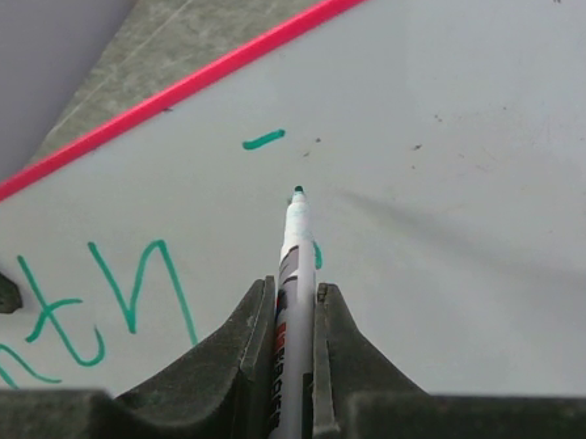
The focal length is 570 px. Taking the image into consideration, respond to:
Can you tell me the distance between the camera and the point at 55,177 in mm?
218

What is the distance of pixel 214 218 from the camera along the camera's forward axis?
220 mm

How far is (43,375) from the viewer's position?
10.84 inches

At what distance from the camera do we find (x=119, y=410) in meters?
0.042

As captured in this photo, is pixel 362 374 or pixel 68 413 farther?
pixel 362 374

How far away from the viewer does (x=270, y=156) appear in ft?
0.668

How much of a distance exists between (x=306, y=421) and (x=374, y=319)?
0.477ft

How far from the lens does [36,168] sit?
0.217m

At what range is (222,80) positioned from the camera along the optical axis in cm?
19.2

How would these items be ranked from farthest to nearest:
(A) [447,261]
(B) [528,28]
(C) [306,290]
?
1. (A) [447,261]
2. (B) [528,28]
3. (C) [306,290]

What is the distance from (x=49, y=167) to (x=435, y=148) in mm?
142

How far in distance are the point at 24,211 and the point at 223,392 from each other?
0.182 meters

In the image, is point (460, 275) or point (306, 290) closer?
point (306, 290)

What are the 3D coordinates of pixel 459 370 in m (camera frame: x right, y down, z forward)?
(0.073, 0.066, 0.245)

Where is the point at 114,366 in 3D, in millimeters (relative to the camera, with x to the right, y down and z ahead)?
(-82, 68, 267)

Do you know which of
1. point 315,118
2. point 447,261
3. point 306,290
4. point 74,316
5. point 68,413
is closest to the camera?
point 68,413

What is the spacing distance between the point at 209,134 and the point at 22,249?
0.322 feet

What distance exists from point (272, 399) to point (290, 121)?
0.115m

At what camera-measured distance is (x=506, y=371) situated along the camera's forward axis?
0.242m

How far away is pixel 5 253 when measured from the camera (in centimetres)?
24.0

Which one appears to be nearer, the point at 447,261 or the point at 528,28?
the point at 528,28

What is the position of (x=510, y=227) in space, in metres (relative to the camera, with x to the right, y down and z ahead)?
(0.080, 0.003, 0.206)

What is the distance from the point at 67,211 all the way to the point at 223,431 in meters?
0.180
